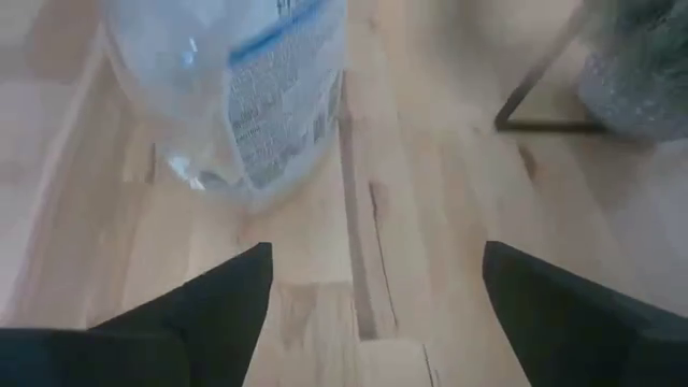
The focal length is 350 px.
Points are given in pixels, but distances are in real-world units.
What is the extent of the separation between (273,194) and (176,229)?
5.7cm

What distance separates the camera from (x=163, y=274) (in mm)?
182

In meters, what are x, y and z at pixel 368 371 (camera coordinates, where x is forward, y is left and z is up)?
(0.172, -0.011, -0.087)

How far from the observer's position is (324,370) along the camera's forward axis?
17.0cm

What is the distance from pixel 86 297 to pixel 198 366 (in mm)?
153

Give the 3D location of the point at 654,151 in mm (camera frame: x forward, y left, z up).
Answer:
(270, -241, 35)

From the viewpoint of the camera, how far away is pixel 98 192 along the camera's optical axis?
0.200 metres

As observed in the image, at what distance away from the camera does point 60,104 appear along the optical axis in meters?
0.227

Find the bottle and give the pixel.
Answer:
(237, 86)

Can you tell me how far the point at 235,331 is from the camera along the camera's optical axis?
0.077 meters

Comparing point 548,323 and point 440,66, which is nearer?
point 548,323

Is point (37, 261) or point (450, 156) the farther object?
point (450, 156)

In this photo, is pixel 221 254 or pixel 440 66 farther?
pixel 440 66

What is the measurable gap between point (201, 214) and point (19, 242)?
0.300 ft

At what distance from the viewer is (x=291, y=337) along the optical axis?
0.175 m

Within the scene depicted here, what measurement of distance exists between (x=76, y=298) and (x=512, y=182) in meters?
0.265

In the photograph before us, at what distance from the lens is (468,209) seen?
0.225 m

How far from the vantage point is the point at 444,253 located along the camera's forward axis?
0.208 metres
